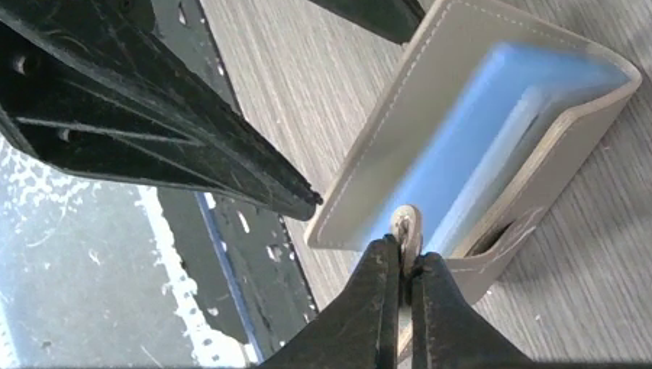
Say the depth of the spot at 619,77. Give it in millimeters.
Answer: around 188 mm
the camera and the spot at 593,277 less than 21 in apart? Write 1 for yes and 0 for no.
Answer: 1
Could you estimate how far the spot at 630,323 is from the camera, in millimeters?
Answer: around 210 mm
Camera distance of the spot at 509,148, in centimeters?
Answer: around 17 cm
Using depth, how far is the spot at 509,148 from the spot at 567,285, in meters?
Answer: around 0.09 m
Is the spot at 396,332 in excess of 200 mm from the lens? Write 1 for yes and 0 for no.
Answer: 0
